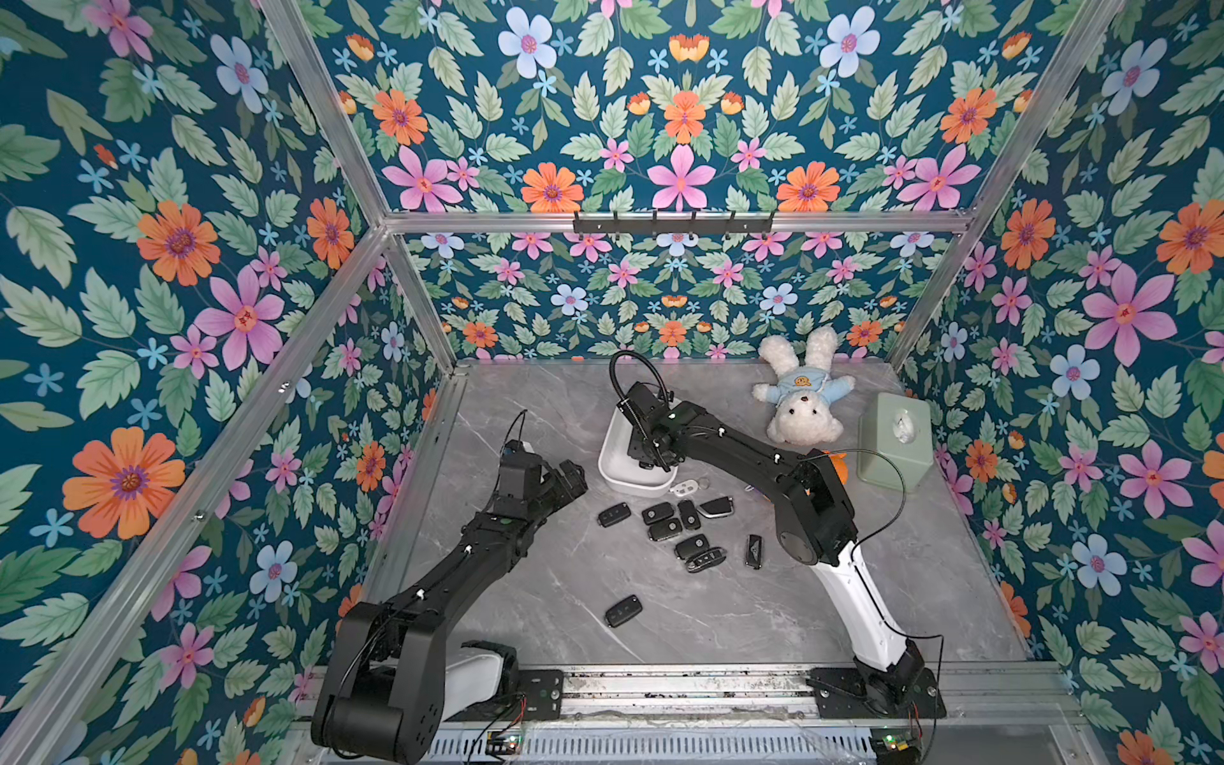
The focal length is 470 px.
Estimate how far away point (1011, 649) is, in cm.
79.7
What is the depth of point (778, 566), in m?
0.891
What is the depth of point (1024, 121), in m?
0.806
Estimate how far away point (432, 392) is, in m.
1.206
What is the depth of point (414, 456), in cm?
110.3
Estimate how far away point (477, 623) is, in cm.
82.9
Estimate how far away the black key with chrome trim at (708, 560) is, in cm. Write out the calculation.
Opposite edges: (687, 569), (729, 551)
True size ≈ 8.8 cm
Size in pixels = sqrt((729 - 687)^2 + (569 - 551)^2) = 46 px
Distance from the camera = focal length * true size / size in pixels = 470 * 8.8 / 46 = 89.9 cm
